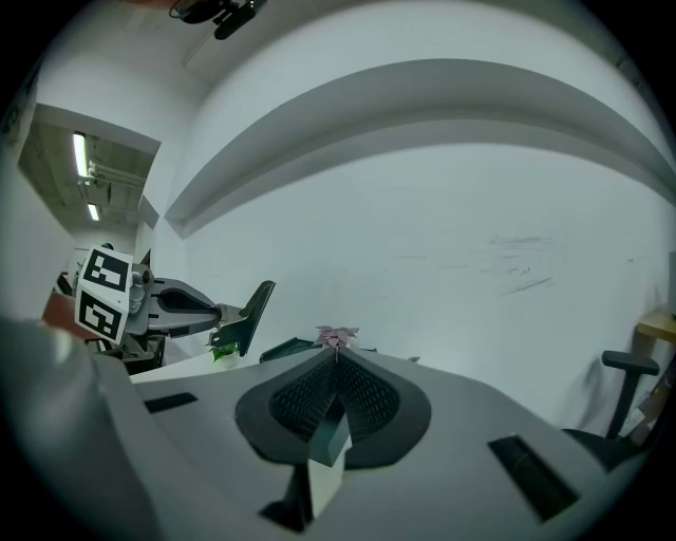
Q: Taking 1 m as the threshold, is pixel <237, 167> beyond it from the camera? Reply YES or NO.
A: NO.
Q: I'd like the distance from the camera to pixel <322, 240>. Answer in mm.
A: 426
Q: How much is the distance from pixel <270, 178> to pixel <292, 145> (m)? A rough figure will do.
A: 0.14
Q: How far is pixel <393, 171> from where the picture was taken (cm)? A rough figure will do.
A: 35
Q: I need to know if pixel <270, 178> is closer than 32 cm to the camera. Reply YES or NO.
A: NO.
